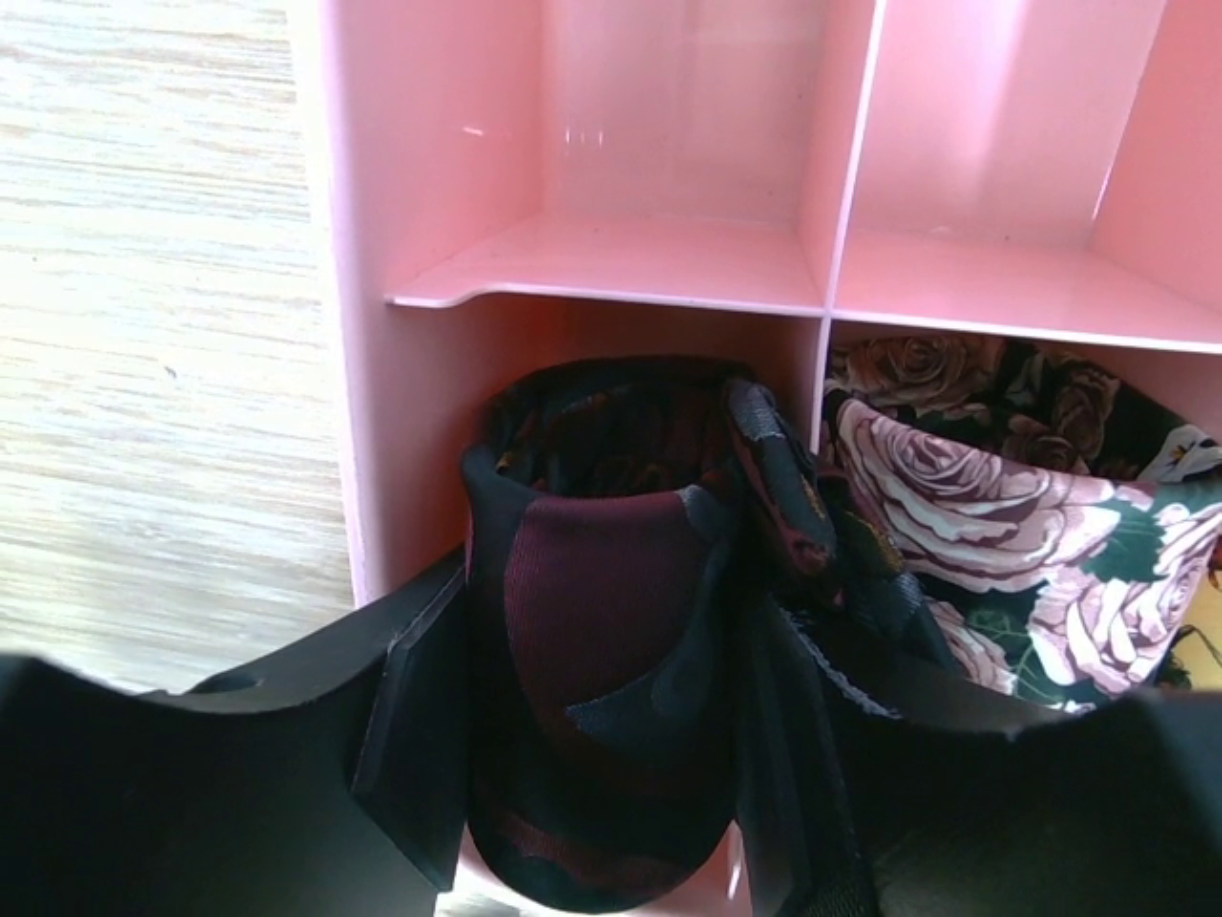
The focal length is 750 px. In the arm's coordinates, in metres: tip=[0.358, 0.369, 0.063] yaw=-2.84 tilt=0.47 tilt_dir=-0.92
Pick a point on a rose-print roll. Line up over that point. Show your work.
Rose-print roll: at (1045, 497)
Where the gripper would land: (600, 548)
Error right in the picture ≈ 0.064 m
Error up in the picture ≈ 0.037 m
Picture right, in the arm's axes = (cos(yaw), sin(yaw)) = (cos(-2.84), sin(-2.84)) = (-0.955, -0.297)
Picture up, in the arm's axes = (-sin(yaw), cos(yaw)) = (0.297, -0.955)
Move = error right × picture right + error up × picture up = 0.064 × (-0.955, -0.297) + 0.037 × (0.297, -0.955) = (-0.050, -0.054) m
New position = tip + move = (0.358, 0.369) + (-0.050, -0.054) = (0.308, 0.315) m
Length of the move = √((-0.050)² + (-0.054)²) = 0.074 m
Lined up before the move (within 0.02 m)? 0.074 ≥ 0.02, so no
